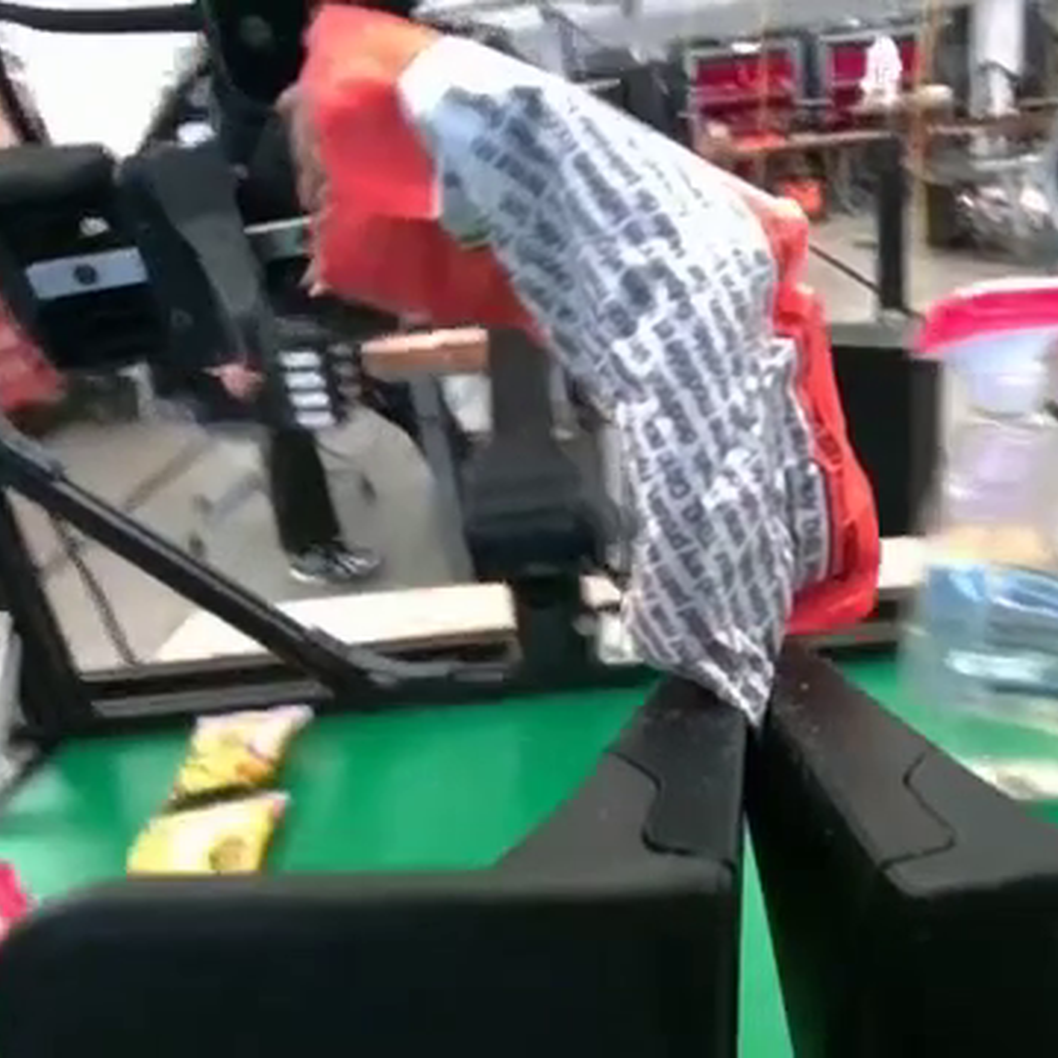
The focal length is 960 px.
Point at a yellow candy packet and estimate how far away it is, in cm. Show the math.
Location: (210, 839)
Edges: (131, 853), (273, 829)
Size in the image = sqrt((273 - 131)^2 + (853 - 829)^2) = 144 px
Actual size ≈ 7.6 cm
Depth = focal length * actual size / size in the image = 960 * 7.6 / 144 = 50.7 cm
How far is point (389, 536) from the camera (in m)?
2.74
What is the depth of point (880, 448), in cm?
249.2
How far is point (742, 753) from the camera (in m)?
0.08
